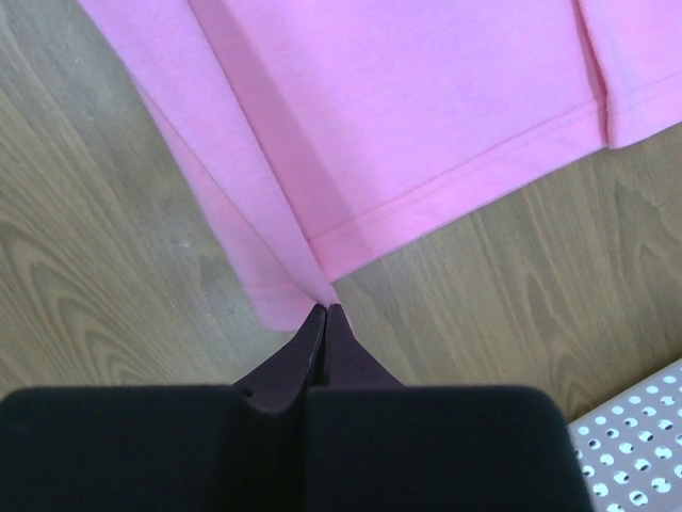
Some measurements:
So how much further back is the surface at (127, 58) than the surface at (459, 420), then?
13.2 cm
How far does the surface at (68, 332) lie from the point of view of this shot?
20.2 cm
Q: distance between the surface at (127, 58) and the surface at (459, 420)?
18.6 cm
If you stretched a string from the surface at (53, 349) straight to the surface at (82, 297), how long would it be?
3.3 cm
Check whether the distance from the camera to the surface at (82, 297) is below 35 cm. True or false?
true
how far away is the surface at (616, 72) from the surface at (68, 332)
28.2 cm
Could you estimate how far the surface at (53, 349) is from the camera?
20.4 cm
Please tell me the depth of the surface at (616, 72) as seen from the camera.
18.6 cm
